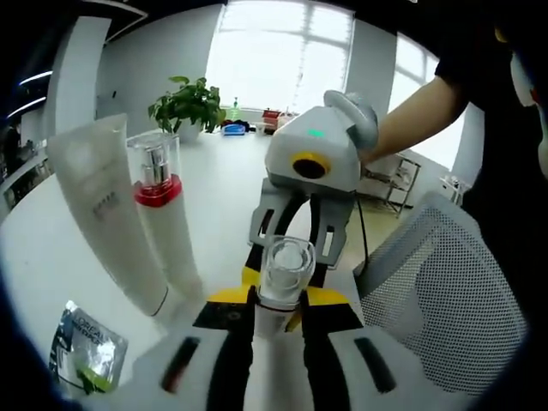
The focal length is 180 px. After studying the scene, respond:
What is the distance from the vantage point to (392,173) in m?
2.080

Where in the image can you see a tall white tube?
[107, 215]

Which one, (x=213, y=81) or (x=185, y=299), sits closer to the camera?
(x=185, y=299)

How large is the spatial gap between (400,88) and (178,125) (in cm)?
266.6

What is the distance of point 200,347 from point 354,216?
6.966ft

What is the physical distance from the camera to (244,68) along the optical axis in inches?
69.50

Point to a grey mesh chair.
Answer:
(437, 296)

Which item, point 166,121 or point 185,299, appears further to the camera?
point 166,121

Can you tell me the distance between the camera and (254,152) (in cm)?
73.1

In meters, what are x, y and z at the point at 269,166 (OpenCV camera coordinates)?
(-0.004, -0.032, 0.148)

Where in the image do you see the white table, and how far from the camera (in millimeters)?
(223, 184), 428 millimeters

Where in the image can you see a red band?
[158,194]

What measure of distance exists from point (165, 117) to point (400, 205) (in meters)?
3.120

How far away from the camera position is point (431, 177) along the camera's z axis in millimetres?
2114

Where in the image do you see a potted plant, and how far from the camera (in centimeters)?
(189,107), 62.4 centimeters

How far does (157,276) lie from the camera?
0.126m

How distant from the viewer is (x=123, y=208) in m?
0.086

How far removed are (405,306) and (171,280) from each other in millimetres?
289

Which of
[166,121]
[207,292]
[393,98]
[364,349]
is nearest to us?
[364,349]

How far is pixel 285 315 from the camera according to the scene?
4.30 inches

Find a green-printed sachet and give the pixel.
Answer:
[84, 350]

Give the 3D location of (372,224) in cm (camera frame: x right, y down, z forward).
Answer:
(112.7, 21.7, 184.6)

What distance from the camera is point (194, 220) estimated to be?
296 millimetres
